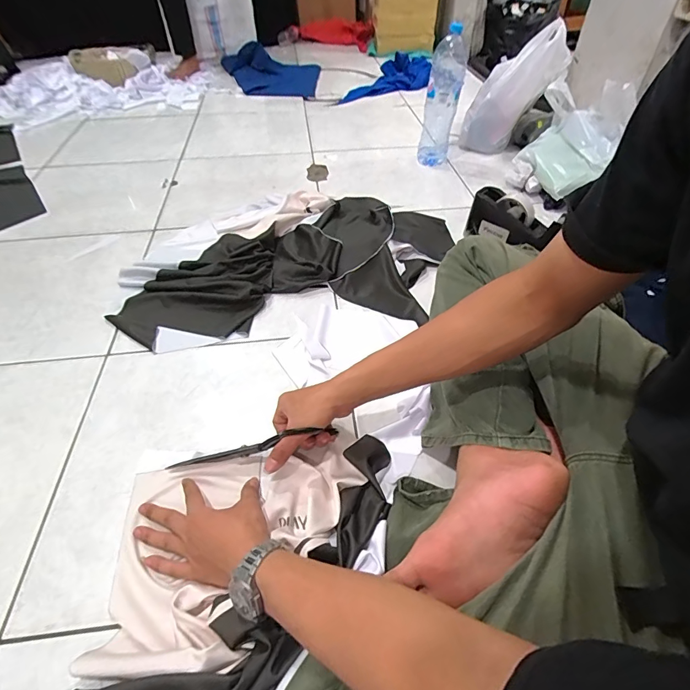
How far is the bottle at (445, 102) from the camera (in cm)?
109.7
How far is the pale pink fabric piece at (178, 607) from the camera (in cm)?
45.7
